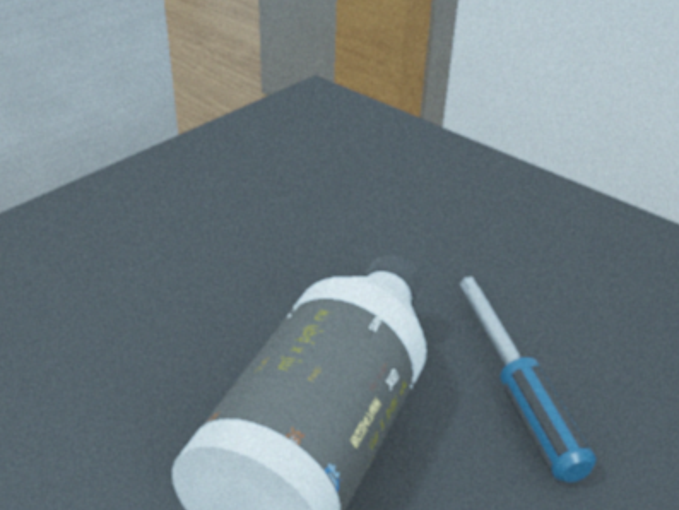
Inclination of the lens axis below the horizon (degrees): 36 deg
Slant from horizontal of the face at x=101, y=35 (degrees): 90 deg
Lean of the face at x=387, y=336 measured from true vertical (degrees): 50 deg
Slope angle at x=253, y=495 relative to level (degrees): 90 deg
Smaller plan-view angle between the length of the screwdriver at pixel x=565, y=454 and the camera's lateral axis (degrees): 76 deg
